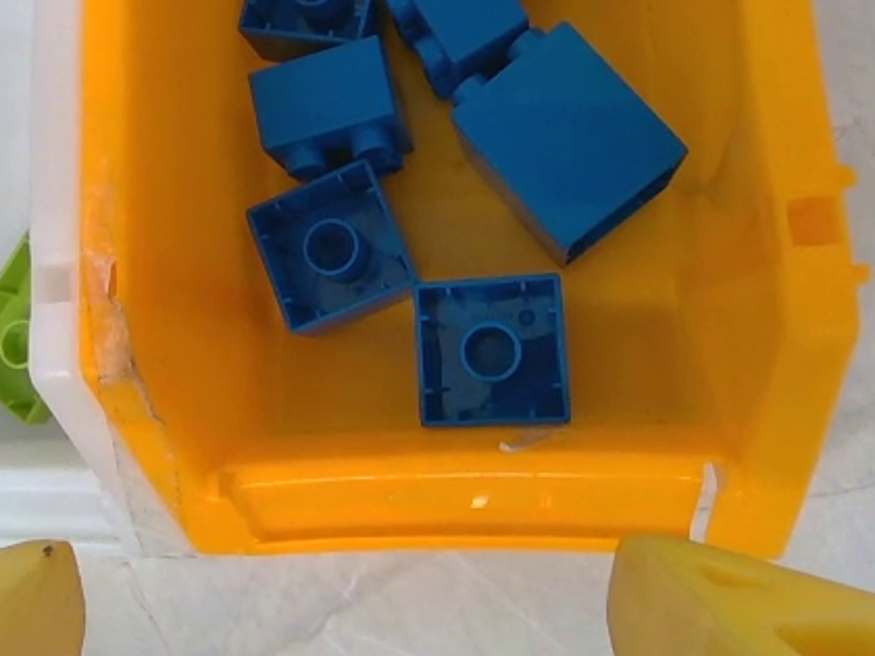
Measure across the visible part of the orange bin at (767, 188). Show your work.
Real size ≈ 12.2 cm
Opposite edges: (80, 165), (842, 165)
Size in pixels = 842 − 80 = 762 px
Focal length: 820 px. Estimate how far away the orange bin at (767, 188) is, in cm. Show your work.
Distance = focal length × real size / size in pixels = 820 × 12.2 / 762 = 13.1 cm
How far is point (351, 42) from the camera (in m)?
0.183
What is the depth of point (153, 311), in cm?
15.0
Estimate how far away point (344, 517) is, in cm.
16.8
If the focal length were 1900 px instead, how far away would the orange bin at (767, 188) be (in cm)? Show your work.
Distance = focal length × real size / size in pixels = 1900 × 12.2 / 762 = 30.4 cm
